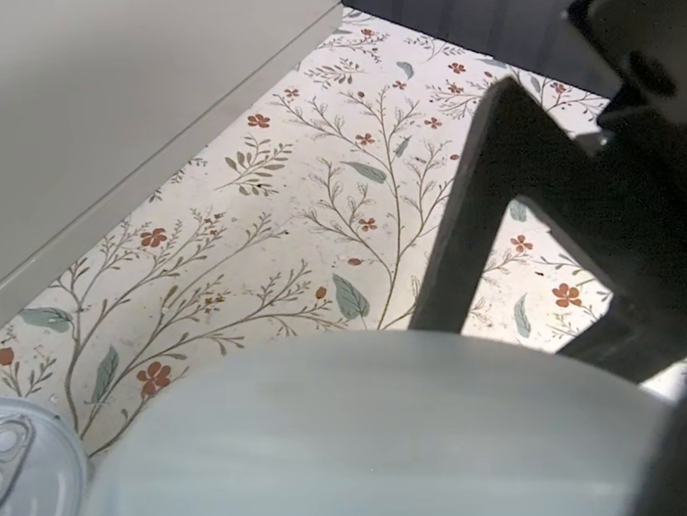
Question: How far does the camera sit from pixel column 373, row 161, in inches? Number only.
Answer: 15.9

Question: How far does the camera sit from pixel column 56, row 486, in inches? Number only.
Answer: 7.3

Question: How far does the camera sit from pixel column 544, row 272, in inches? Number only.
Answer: 13.5

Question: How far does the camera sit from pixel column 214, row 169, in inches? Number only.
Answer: 15.1

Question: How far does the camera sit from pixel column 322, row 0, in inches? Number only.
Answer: 19.2

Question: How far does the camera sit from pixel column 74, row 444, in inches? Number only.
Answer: 7.7

